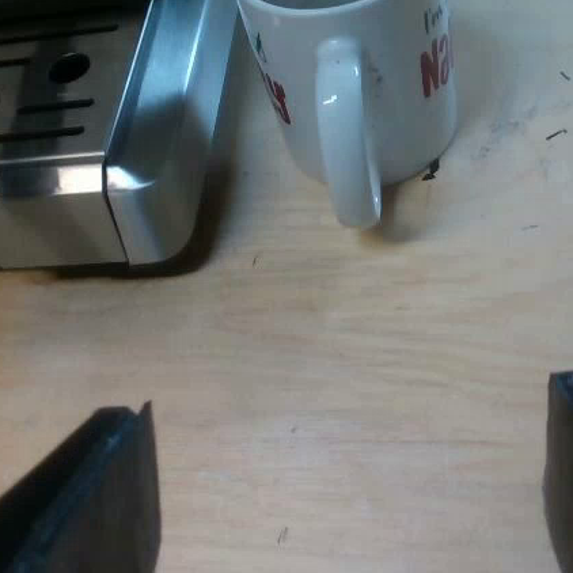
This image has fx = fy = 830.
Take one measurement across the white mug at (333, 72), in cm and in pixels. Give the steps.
Physical span ~ 7.6 cm
Opposite edges: (264, 78), (452, 63)
Span in the image = sqrt((452 - 264)**2 + (78 - 63)**2) = 189 px
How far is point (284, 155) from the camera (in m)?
0.386
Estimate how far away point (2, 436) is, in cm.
32.5
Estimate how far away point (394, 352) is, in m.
0.314
